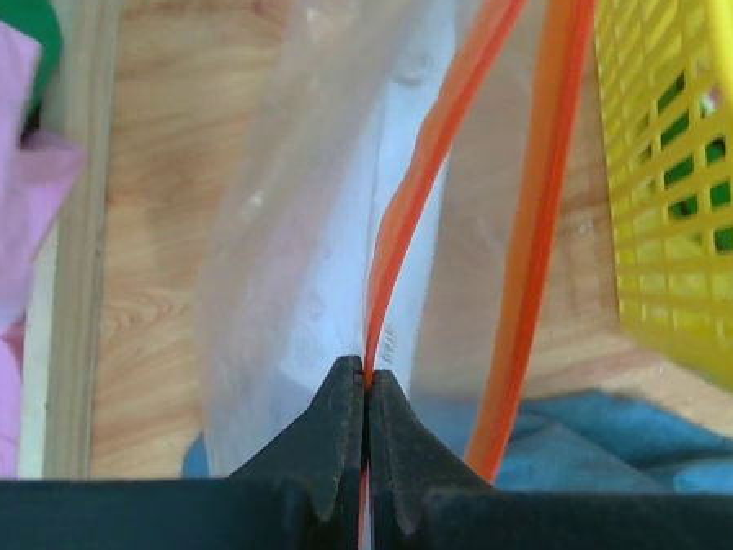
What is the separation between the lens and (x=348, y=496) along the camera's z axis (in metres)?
0.076

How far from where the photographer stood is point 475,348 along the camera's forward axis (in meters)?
0.393

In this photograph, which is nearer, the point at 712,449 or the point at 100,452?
the point at 712,449

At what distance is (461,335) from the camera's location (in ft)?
1.295

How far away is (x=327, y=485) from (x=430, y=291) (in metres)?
0.325

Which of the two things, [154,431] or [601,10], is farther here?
[154,431]

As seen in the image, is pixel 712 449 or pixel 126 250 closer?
pixel 712 449

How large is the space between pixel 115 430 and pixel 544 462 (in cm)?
26.6

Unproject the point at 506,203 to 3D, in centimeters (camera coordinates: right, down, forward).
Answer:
(8.7, -4.4, 39.8)

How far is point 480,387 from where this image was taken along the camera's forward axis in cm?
39.1

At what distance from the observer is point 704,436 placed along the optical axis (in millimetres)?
372

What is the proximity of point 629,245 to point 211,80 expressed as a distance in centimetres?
27.7

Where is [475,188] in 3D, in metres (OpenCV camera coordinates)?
(0.068, -0.054, 0.400)

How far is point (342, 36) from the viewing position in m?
0.408

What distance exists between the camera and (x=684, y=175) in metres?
0.255

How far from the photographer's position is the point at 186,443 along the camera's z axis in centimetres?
40.2

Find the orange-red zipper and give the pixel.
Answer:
[441,146]

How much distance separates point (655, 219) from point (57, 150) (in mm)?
308
